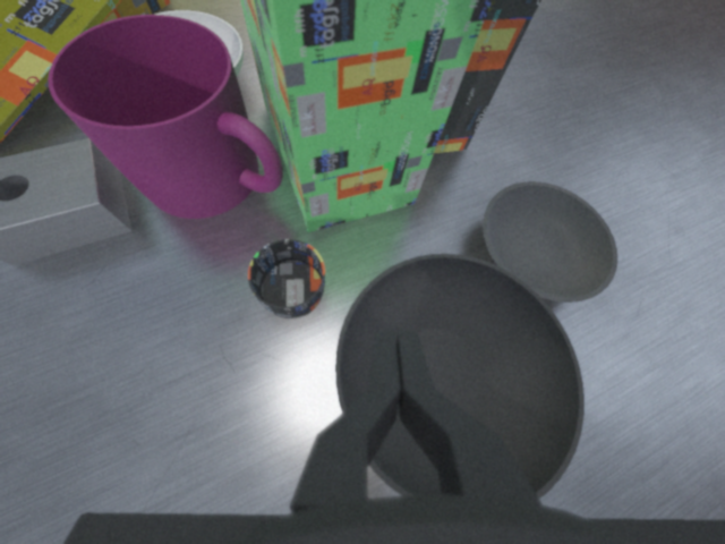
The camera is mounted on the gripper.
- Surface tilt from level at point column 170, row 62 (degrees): 89
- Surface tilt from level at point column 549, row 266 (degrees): 0
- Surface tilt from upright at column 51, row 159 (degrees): 90
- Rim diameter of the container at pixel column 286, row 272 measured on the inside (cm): 3.6
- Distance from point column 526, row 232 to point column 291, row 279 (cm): 15.2
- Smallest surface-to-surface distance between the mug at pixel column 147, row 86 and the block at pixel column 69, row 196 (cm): 1.0
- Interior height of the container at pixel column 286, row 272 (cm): 2.3
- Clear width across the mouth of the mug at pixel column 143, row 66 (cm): 7.5
